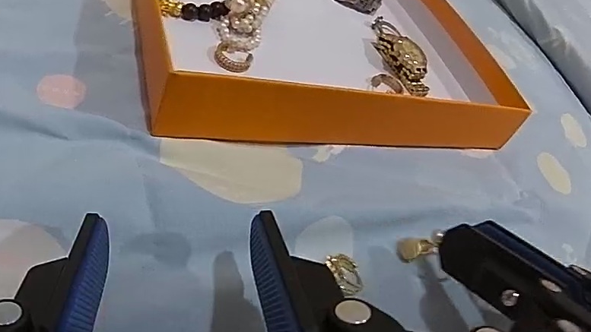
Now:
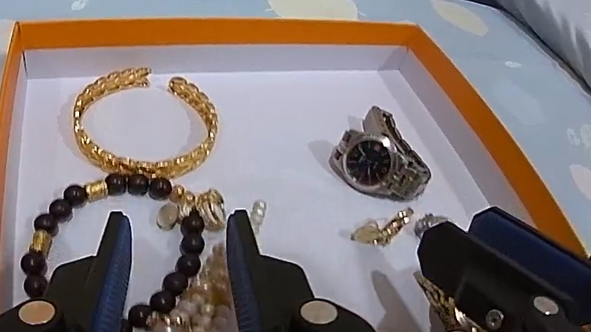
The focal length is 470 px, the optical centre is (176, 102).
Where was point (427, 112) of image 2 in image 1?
out of view
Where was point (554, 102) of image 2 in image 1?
[481, 12]
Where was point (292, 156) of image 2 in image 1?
out of view
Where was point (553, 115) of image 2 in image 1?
[478, 17]
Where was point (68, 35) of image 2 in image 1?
out of view
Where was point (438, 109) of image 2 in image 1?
out of view
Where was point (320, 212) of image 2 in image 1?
[313, 0]
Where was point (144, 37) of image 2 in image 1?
out of view
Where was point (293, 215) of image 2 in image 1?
out of view
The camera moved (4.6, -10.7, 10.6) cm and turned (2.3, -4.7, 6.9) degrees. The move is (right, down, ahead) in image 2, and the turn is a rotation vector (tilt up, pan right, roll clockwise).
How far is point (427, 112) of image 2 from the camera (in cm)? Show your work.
Same point in image 1: out of view, so can't triangulate
Depth ≈ 22.2 cm
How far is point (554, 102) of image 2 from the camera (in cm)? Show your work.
Same point in image 1: (481, 12)
Lens distortion: too large to triangulate
Depth ≈ 24.8 cm
